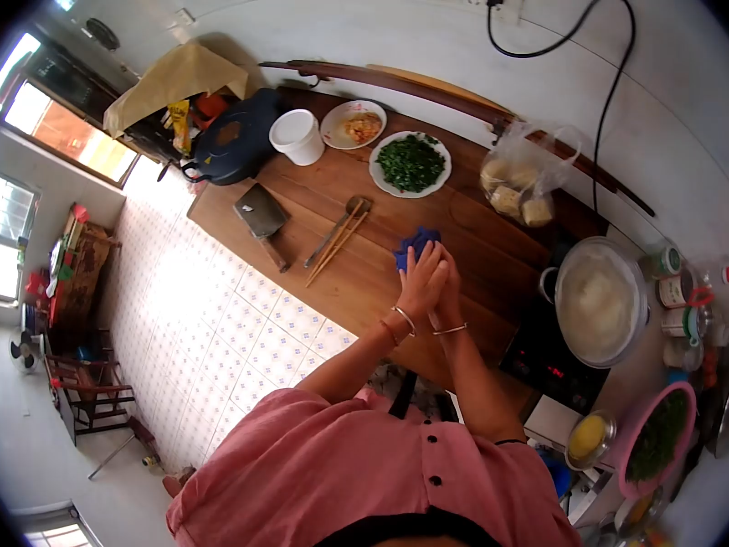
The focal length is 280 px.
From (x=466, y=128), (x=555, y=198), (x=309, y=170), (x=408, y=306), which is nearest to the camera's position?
(x=408, y=306)

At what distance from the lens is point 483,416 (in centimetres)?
35.1

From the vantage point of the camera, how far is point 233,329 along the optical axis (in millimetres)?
1606

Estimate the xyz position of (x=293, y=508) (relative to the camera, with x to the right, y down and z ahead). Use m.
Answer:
(-0.055, 0.174, 0.150)

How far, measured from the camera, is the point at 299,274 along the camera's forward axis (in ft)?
2.289

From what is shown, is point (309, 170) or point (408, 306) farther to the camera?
point (309, 170)

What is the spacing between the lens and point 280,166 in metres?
0.797

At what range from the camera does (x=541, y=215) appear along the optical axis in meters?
0.566

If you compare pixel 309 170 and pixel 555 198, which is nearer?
pixel 555 198

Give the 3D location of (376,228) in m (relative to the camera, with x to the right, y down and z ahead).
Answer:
(0.029, -0.110, 0.681)

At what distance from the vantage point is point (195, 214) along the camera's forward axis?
0.838m

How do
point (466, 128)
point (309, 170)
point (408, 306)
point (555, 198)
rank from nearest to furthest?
point (408, 306)
point (555, 198)
point (466, 128)
point (309, 170)

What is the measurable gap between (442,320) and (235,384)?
1.602m

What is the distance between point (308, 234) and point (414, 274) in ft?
1.207

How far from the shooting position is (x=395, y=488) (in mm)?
190

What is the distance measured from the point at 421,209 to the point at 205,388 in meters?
1.822

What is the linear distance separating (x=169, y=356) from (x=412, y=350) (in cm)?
200.2

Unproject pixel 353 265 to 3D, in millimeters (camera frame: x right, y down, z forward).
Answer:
(-27, -18, 672)

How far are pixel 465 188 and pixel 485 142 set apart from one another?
0.142 m

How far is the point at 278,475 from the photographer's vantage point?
0.589ft

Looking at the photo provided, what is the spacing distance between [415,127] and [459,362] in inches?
24.69

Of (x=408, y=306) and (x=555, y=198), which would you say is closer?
(x=408, y=306)

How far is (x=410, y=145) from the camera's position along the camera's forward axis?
0.633 metres
